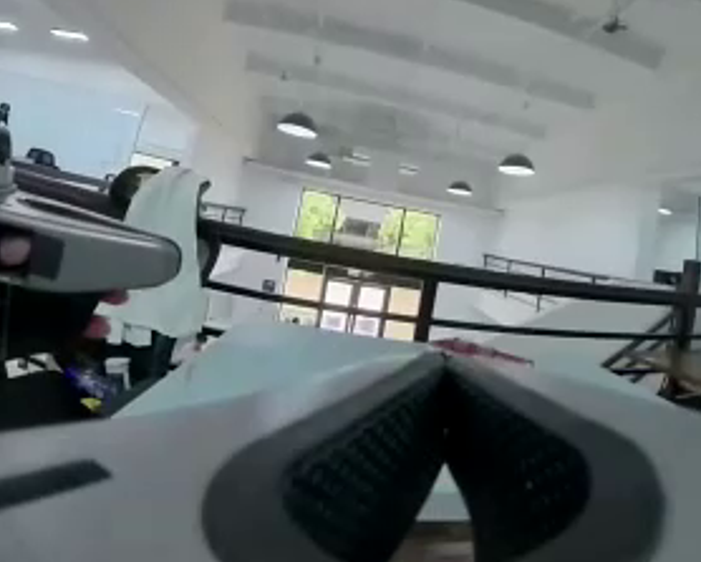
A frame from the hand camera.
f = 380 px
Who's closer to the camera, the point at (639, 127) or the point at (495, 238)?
the point at (639, 127)
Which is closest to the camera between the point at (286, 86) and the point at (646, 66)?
the point at (646, 66)
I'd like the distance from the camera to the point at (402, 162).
roughly 6.79 m
